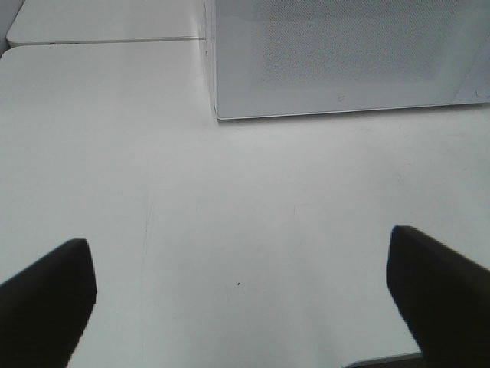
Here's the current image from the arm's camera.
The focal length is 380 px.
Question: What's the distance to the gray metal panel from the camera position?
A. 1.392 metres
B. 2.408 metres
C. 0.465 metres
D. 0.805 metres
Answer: C. 0.465 metres

